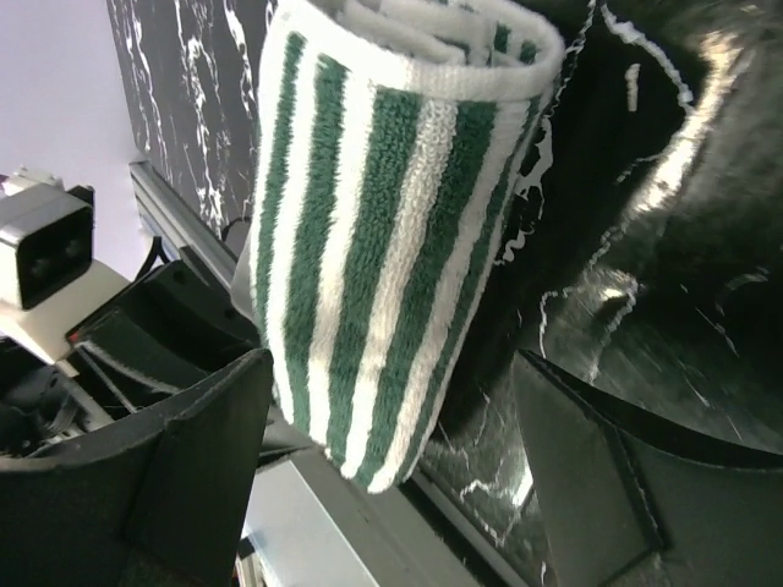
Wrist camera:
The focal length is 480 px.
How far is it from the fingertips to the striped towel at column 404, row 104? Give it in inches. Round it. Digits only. 3
